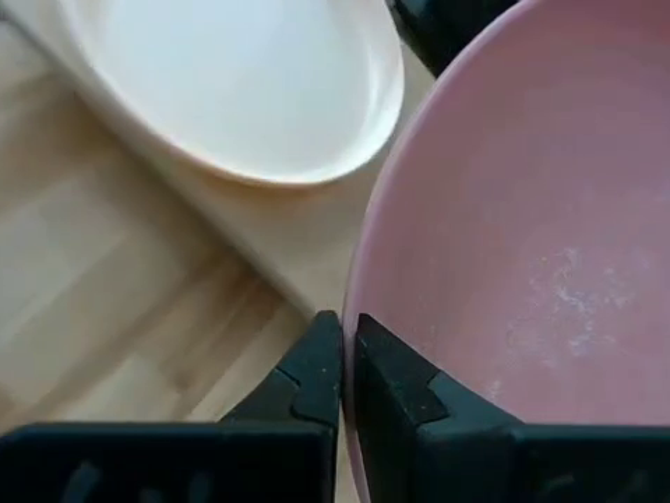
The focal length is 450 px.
Question: Tell me if the spot at (331, 234) is beyond 13 inches from the camera. True or false?
Answer: False.

Question: Tell me if the spot at (531, 287) is beyond 10 inches from the camera. True or false?
Answer: False.

Question: Tell me if the spot at (77, 354) is beyond 3.6 inches from the camera. True or false?
Answer: True.

Question: Tell me if the spot at (526, 334) is beyond 9 inches from the camera. True or false?
Answer: False.

Question: Tell me if the spot at (307, 273) is beyond 6 inches from the camera. True or false?
Answer: True.

